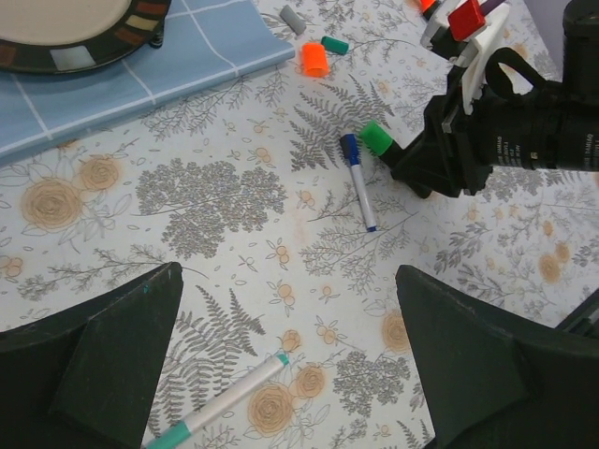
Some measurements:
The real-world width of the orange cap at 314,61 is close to 2.5 centimetres.
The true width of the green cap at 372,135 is 2.4 centimetres.
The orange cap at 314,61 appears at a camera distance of 38.4 centimetres.
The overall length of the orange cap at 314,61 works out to 3.6 centimetres.
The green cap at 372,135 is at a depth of 38.6 centimetres.
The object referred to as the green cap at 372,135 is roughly 3.4 centimetres long.
